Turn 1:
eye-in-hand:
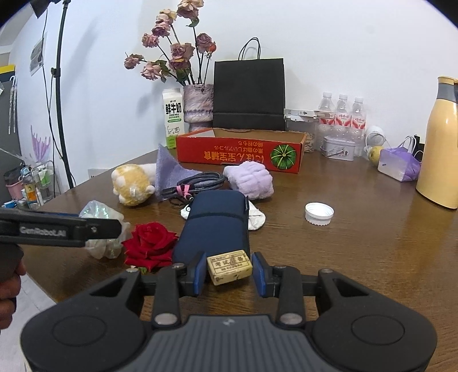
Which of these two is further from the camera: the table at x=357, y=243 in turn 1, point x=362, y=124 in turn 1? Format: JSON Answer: {"estimate": "point x=362, y=124 in turn 1"}
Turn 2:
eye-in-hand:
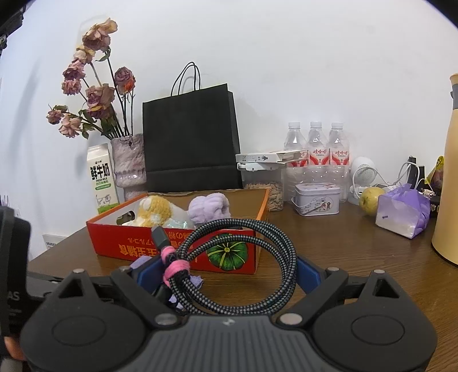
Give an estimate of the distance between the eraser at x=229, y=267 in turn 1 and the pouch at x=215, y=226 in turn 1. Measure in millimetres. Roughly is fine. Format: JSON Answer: {"estimate_mm": 79}
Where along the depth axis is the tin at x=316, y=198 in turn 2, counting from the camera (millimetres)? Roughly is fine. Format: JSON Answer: {"estimate_mm": 461}
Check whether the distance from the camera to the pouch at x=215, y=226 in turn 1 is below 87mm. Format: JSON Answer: {"estimate": false}
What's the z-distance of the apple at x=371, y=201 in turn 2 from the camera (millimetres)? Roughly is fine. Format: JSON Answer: {"estimate_mm": 397}
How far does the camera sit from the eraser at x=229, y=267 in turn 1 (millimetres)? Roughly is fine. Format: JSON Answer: {"estimate_mm": 140}
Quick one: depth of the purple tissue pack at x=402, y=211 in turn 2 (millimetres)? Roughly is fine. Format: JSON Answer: {"estimate_mm": 309}
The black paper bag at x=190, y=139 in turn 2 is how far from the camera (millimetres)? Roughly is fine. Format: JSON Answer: {"estimate_mm": 505}
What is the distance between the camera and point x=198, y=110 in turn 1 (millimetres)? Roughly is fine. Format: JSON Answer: {"estimate_mm": 713}
